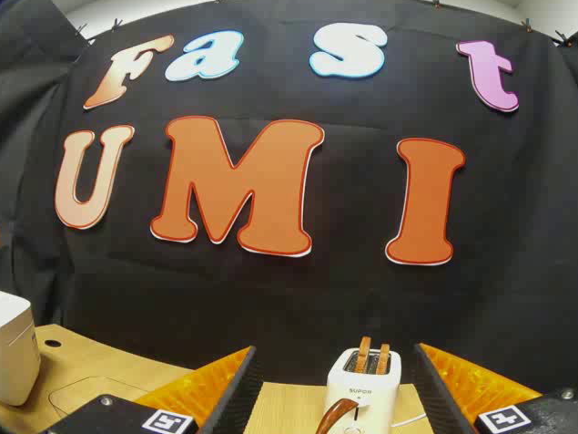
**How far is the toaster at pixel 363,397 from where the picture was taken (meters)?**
0.366 m, roughly.

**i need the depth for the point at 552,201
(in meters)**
That's 0.505 m.

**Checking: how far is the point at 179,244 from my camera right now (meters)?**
0.619 m, roughly.

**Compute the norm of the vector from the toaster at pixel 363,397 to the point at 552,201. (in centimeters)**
Straight line: 67.1 cm.

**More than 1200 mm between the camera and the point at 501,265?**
No.

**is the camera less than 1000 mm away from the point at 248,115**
Yes.

